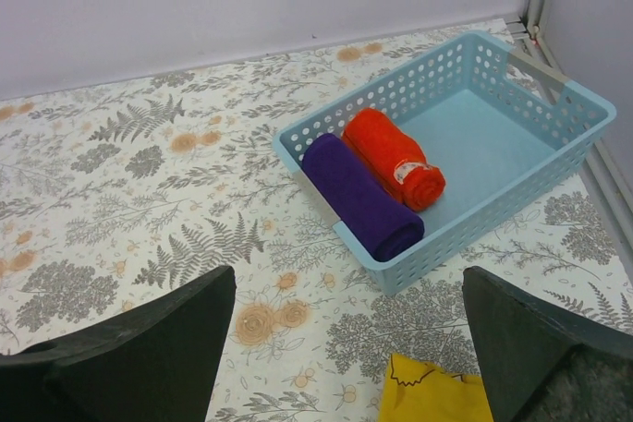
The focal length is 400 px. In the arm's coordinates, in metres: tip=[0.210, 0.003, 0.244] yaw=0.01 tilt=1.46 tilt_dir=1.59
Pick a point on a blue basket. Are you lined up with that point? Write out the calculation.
Blue basket: at (505, 140)
Where the gripper would land if it went straight down: (389, 388)
Gap right in the image: about 0.156 m
Gap up in the image: about 0.288 m
Image right, in the arm's axes = (cos(yaw), sin(yaw)) = (cos(0.01), sin(0.01)) = (1.000, 0.010)
Image up, in the arm's axes = (-sin(yaw), cos(yaw)) = (-0.010, 1.000)
Move = gap right * image right + gap up * image up = 0.156 * (1.000, 0.010) + 0.288 * (-0.010, 1.000) = (0.153, 0.290) m
New position = tip + move = (0.210, 0.003) + (0.153, 0.290) = (0.363, 0.293) m
Distance to move = sqrt(0.153^2 + 0.290^2) = 0.328 m
Lined up (within 0.02 m)? 0.328 >= 0.02, so no
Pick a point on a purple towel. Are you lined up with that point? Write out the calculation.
Purple towel: at (380, 221)
Where the gripper would land if it went straight down: (389, 388)
Gap right in the image: about 0.001 m
Gap up in the image: about 0.139 m
Image right, in the arm's axes = (cos(yaw), sin(yaw)) = (cos(0.01), sin(0.01)) = (1.000, 0.010)
Image up, in the arm's axes = (-sin(yaw), cos(yaw)) = (-0.010, 1.000)
Move = gap right * image right + gap up * image up = 0.001 * (1.000, 0.010) + 0.139 * (-0.010, 1.000) = (0.000, 0.139) m
New position = tip + move = (0.210, 0.003) + (0.000, 0.139) = (0.210, 0.142) m
Distance to move = sqrt(0.000^2 + 0.139^2) = 0.139 m
Lined up (within 0.02 m)? 0.139 >= 0.02, so no
